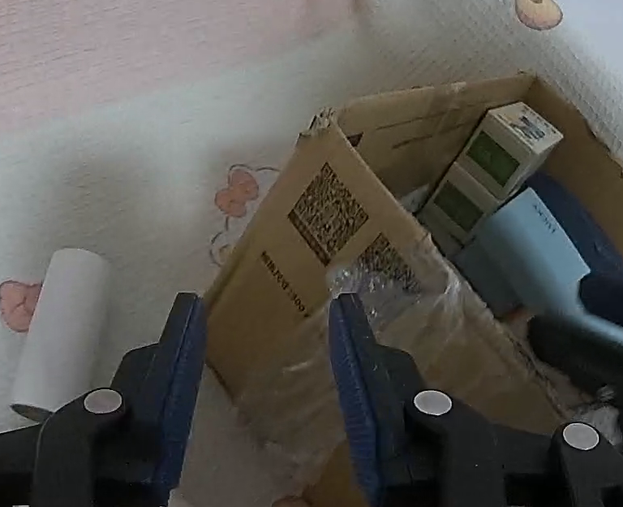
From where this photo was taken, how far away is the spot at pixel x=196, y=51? 0.44m
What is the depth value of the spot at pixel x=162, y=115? 0.42m
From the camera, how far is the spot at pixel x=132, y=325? 0.31m
